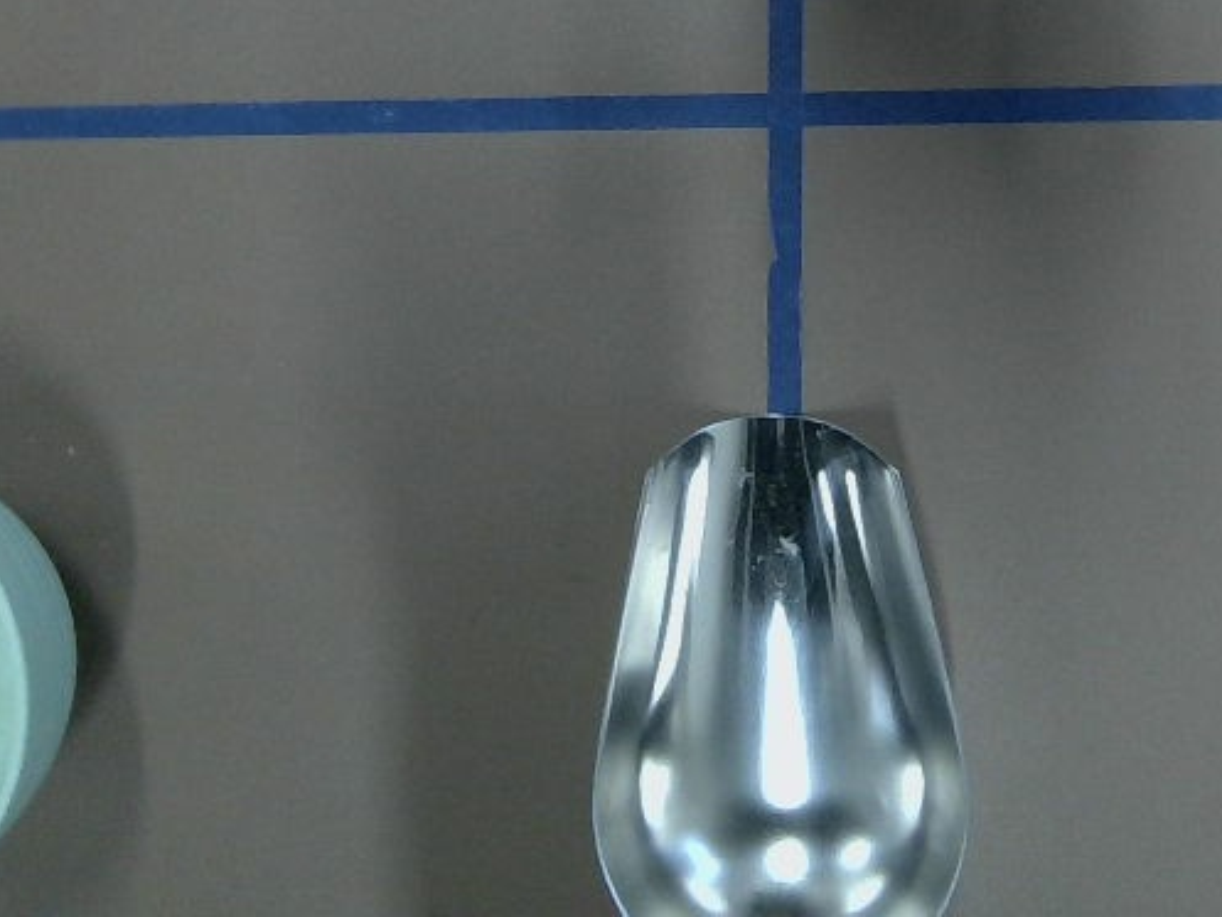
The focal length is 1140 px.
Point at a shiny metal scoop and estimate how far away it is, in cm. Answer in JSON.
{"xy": [780, 763], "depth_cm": 30.7}
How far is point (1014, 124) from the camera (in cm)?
32.8
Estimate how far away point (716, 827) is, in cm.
30.8
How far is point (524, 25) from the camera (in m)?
0.338
